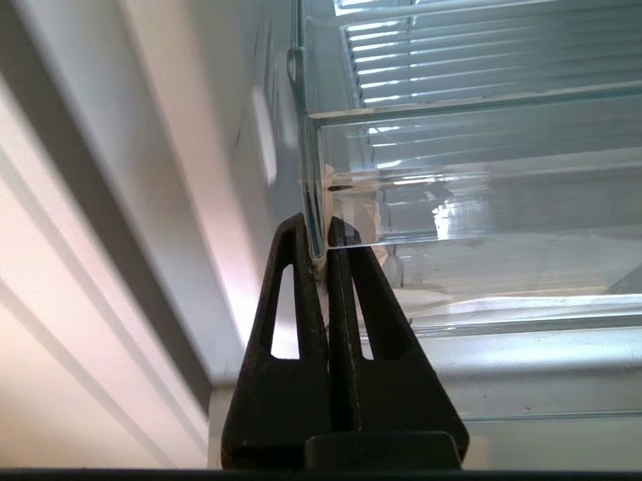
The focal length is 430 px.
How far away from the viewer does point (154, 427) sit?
365 mm

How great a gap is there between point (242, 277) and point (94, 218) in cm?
7.1

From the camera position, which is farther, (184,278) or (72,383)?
(72,383)

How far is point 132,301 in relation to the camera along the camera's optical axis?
0.769ft

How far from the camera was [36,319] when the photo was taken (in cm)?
24.1

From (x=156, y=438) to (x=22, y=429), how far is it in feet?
0.390

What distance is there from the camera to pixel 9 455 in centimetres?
40.9

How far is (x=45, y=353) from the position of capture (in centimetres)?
26.9

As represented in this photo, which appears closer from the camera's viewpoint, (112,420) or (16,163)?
(16,163)

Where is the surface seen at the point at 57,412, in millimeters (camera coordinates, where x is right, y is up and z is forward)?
(-217, -142, 340)

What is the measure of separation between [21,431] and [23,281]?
0.244 m

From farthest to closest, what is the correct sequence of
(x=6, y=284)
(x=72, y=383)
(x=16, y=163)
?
(x=72, y=383) → (x=6, y=284) → (x=16, y=163)

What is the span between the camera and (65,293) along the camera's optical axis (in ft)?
0.733

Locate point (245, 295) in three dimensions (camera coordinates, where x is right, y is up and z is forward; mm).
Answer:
(-37, -26, 209)

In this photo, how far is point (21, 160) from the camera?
0.512 feet

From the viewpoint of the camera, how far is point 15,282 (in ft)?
0.699

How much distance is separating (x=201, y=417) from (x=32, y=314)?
0.174 m

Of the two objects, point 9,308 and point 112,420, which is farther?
point 112,420

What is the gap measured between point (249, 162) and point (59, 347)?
0.201m

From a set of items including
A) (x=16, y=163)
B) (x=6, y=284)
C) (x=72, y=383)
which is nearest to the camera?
(x=16, y=163)

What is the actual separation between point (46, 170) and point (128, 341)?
0.455 ft

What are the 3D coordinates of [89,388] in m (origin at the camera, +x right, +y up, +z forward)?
(-0.173, -0.110, 0.309)

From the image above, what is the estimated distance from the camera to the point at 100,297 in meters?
0.229
